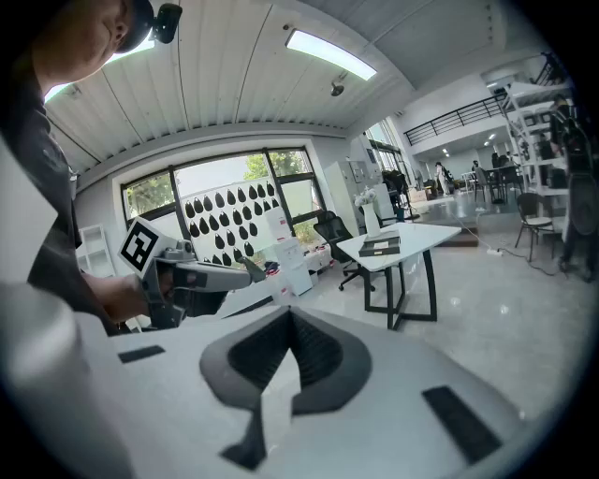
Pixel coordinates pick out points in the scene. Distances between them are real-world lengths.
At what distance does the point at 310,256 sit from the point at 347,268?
2.167ft

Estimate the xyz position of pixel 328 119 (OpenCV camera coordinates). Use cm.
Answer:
(76.3, -252.6, 240.2)

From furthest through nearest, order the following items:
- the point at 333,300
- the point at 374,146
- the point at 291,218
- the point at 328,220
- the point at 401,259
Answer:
the point at 374,146 → the point at 291,218 → the point at 328,220 → the point at 333,300 → the point at 401,259

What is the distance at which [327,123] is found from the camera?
2547 mm

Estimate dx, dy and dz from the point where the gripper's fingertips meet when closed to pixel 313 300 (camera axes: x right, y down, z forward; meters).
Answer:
(0.280, 0.775, 1.693)

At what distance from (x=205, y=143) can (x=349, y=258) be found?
2.704m

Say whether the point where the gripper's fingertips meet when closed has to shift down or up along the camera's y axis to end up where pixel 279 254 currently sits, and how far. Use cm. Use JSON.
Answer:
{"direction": "down", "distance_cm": 16.0}

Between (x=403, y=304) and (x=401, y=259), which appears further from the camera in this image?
(x=403, y=304)

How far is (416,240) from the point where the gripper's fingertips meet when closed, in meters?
0.960

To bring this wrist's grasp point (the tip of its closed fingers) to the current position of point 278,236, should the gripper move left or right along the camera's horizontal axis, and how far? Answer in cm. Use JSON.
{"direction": "left", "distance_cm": 19.8}

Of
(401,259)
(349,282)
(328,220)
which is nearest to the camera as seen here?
(401,259)

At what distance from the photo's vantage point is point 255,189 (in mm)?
2407

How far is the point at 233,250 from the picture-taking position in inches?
87.79

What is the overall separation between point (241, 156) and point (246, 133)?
1.510 ft

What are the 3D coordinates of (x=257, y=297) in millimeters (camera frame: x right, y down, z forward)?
(-528, 878, 2028)

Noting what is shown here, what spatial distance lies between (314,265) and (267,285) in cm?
90.0

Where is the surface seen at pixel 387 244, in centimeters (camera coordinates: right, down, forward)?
(58.2, 3.3, 77.0)

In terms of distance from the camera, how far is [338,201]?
2.613 metres

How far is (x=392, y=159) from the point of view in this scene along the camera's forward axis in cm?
451.6

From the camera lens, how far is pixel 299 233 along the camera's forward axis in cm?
274.2

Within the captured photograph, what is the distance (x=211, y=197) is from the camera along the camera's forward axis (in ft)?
6.828

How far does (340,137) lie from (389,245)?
3423 millimetres

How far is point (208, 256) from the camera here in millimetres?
2055

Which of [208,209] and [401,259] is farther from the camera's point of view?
[208,209]

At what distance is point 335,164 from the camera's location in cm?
232.0

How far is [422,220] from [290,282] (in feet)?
10.560

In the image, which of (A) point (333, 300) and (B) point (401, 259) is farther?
(A) point (333, 300)
